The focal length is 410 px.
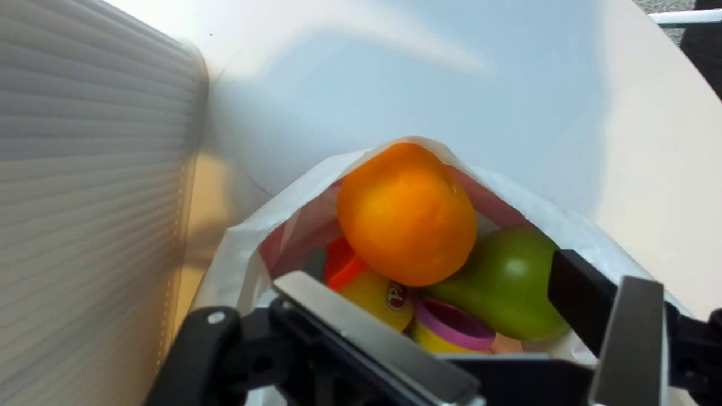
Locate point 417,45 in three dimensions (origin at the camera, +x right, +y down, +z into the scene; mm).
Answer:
(33, -98, 254)

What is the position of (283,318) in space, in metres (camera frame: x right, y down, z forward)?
(-0.020, 0.029, 0.106)

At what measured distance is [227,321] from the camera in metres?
0.10

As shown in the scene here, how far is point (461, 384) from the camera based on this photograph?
7.2cm

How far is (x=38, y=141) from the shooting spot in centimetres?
12.3

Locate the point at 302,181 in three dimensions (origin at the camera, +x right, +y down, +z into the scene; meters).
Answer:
(-0.034, -0.013, 0.230)

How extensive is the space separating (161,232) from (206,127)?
0.228 ft

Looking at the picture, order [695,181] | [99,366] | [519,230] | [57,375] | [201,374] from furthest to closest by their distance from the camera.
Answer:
[695,181] → [519,230] → [99,366] → [57,375] → [201,374]

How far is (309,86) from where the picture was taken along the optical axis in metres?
0.25

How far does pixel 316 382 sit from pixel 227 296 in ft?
0.28

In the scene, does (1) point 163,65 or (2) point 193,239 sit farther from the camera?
(2) point 193,239

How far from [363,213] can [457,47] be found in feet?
0.44

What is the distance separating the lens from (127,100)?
169 mm

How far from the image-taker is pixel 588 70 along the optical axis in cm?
26.4

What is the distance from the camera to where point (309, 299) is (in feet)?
0.36

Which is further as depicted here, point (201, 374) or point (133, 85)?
point (133, 85)

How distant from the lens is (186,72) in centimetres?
22.3

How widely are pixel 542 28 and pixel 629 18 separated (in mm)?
56

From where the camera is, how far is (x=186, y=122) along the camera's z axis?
0.764 feet

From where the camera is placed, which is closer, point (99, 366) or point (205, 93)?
point (99, 366)

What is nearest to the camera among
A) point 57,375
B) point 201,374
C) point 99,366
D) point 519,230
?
point 201,374

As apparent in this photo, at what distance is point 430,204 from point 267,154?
0.12 metres

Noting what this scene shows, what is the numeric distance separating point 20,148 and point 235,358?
8.9 centimetres
